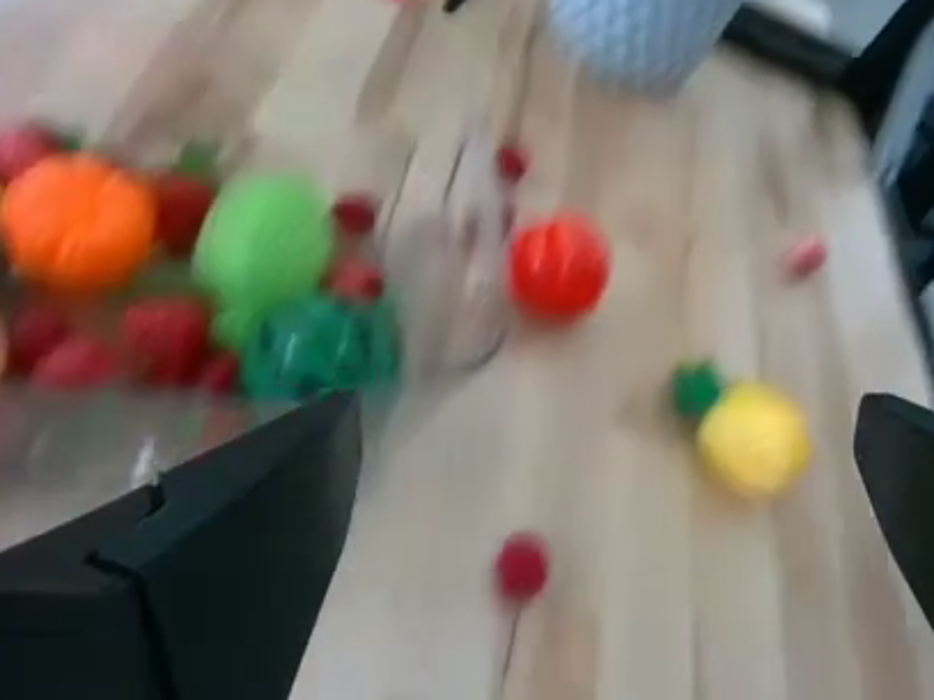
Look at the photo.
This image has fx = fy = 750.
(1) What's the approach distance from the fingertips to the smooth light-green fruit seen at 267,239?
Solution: approx. 18.6 cm
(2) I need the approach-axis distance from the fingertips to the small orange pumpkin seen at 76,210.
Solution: approx. 17.1 cm
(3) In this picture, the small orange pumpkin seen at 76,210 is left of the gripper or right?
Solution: left
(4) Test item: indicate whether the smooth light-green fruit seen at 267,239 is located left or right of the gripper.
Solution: left
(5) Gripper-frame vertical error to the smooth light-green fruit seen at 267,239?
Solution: down 2.4 cm
